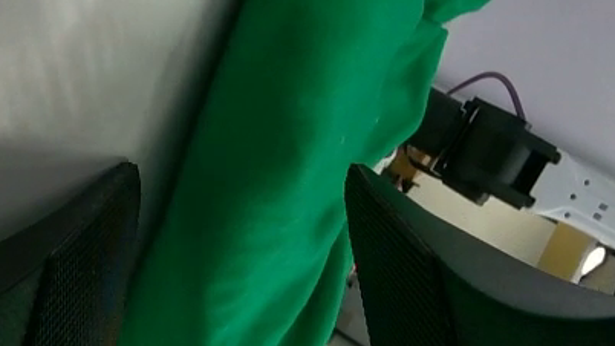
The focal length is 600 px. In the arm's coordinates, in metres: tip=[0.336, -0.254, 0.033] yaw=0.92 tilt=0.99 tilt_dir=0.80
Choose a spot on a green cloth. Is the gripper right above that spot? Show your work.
Green cloth: at (323, 78)
Where the gripper would land: (238, 171)
Gap right in the picture ≈ 0.025 m
Gap up in the picture ≈ 0.014 m
Picture right, in the arm's axes = (cos(yaw), sin(yaw)) = (cos(0.92), sin(0.92)) = (0.606, 0.796)
Picture up, in the arm's axes = (-sin(yaw), cos(yaw)) = (-0.796, 0.606)
Move = gap right × picture right + gap up × picture up = 0.025 × (0.606, 0.796) + 0.014 × (-0.796, 0.606) = (0.004, 0.028) m
Target = tip + move = (0.336, -0.254) + (0.004, 0.028) = (0.340, -0.226) m
Length of the move = √(0.004² + 0.028²) = 0.028 m
Lined up (within 0.02 m)? 0.028 ≥ 0.02, so no
